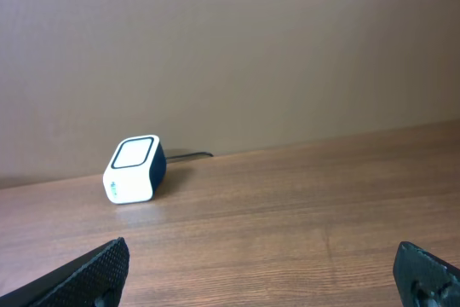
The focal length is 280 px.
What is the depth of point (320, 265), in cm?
31.6
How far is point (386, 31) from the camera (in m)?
0.537
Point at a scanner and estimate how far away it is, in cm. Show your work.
Pixel: (134, 167)
Endpoints: (104, 172), (165, 166)
Span in the image = sqrt((165 - 104)^2 + (172 - 166)^2) = 61 px
Actual span ≈ 11.0 cm
Depth = focal length * actual span / span in the image = 280 * 11.0 / 61 = 50.5 cm
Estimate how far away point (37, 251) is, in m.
0.423
